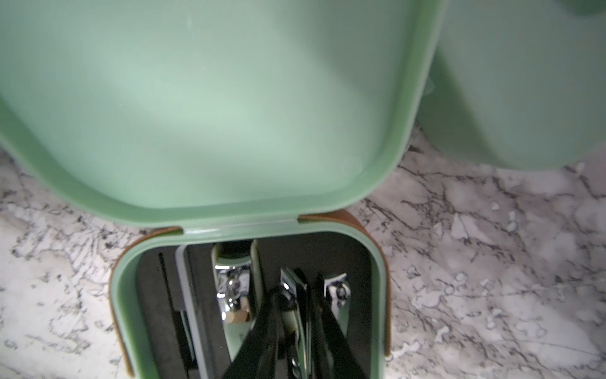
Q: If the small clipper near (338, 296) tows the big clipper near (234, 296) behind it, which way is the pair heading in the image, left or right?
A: right
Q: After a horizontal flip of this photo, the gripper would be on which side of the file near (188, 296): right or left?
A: left
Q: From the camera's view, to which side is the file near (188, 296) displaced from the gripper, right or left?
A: left
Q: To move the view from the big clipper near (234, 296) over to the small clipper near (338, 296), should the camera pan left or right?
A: right
